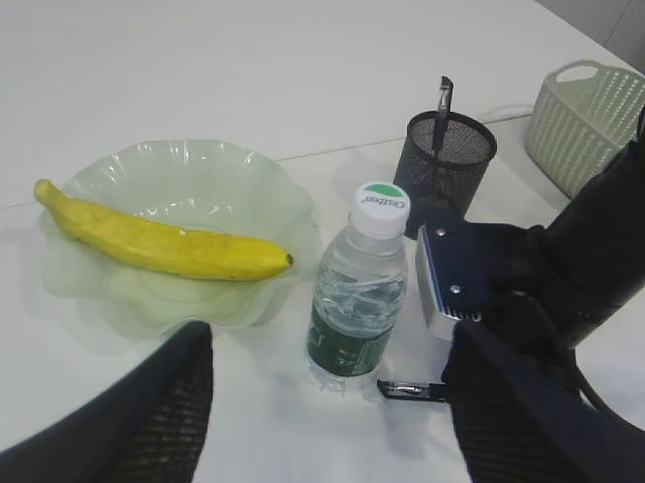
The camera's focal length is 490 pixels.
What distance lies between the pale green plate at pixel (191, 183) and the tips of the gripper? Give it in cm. 39.7 centimetres
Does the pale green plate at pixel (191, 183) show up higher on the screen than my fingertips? yes
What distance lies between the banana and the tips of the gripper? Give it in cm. 31.3 centimetres
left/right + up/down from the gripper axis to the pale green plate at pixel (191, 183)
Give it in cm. 13.4 centimetres left, 6.4 centimetres down
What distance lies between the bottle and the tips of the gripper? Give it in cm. 17.7 centimetres
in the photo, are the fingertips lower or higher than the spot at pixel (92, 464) higher
